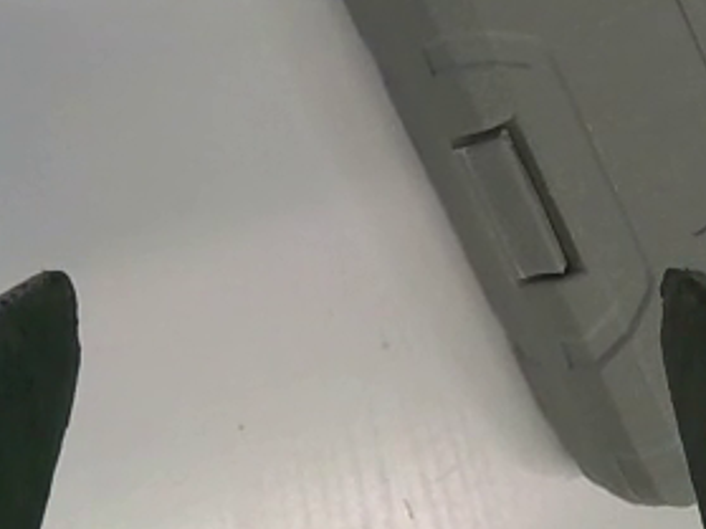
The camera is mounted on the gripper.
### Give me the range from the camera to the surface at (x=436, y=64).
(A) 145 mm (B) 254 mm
B

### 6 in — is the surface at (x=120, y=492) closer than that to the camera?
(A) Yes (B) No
B

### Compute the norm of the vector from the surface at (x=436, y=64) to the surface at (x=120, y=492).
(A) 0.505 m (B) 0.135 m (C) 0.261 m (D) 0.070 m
B

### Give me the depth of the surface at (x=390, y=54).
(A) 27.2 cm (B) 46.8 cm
A

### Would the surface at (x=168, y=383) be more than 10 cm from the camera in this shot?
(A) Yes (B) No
A

